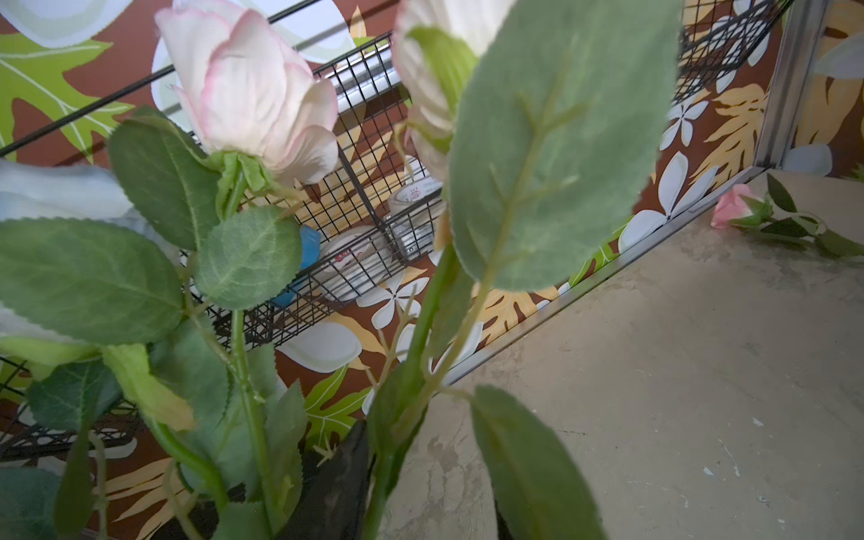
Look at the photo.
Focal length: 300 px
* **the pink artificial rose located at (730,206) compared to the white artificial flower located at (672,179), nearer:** the pink artificial rose
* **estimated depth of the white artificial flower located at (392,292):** 402 millimeters
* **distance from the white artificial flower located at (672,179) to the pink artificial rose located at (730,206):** 92 millimeters
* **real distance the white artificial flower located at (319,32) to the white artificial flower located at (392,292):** 266 millimeters
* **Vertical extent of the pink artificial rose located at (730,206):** 56 millimeters
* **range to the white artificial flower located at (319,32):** 256 millimeters
